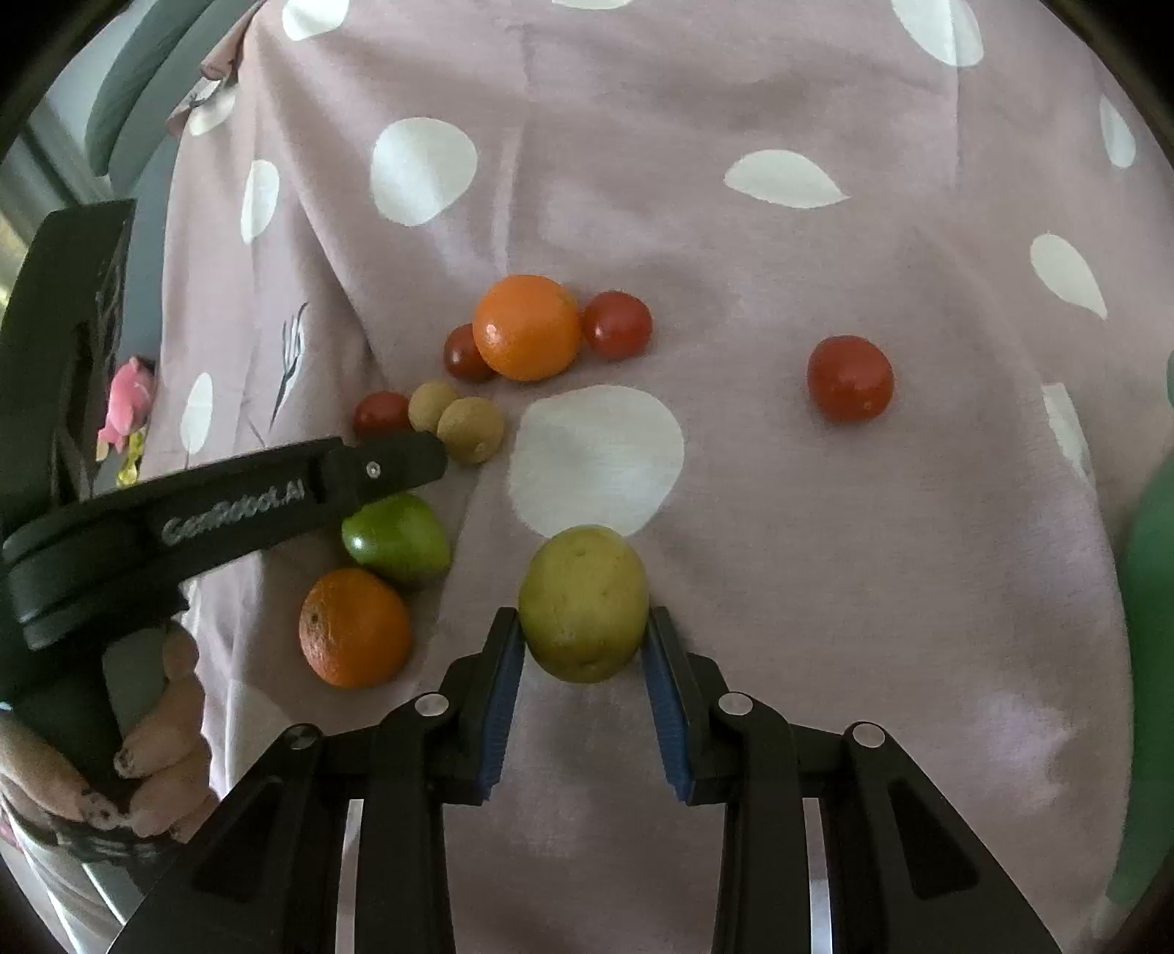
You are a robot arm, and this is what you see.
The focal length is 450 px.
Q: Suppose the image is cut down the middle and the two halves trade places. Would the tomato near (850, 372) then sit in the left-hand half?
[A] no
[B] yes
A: B
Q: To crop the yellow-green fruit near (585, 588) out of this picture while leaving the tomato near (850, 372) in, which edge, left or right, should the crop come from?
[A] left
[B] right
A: A
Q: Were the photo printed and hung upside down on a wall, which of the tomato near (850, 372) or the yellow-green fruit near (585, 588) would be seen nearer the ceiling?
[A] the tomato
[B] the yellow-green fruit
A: B
